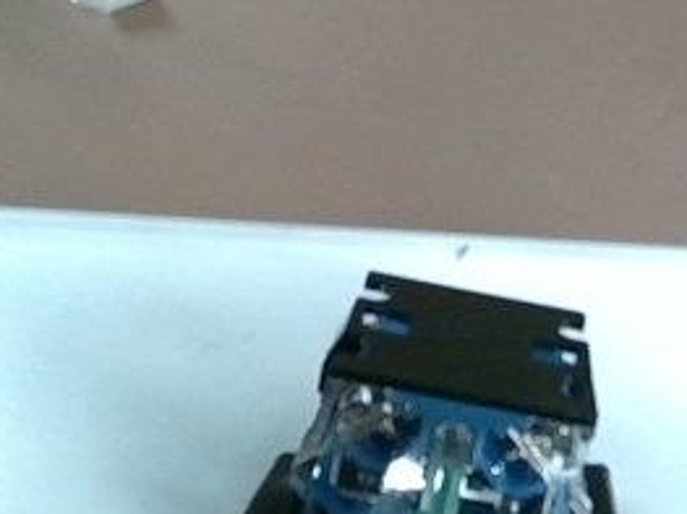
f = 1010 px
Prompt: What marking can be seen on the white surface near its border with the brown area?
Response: There is a small dark smudge on the white surface near the border.

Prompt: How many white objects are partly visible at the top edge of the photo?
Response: One white object is partly visible at the top edge.

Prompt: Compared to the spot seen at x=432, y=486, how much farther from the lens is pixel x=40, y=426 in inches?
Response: about 5.6in

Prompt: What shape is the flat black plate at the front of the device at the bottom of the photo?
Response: It is roughly rectangular, with notches cut into its sides.

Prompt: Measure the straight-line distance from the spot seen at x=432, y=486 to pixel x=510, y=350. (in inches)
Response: about 0.8in

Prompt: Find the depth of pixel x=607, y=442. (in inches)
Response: about 8.5in

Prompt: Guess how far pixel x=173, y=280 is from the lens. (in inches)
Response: about 9.8in

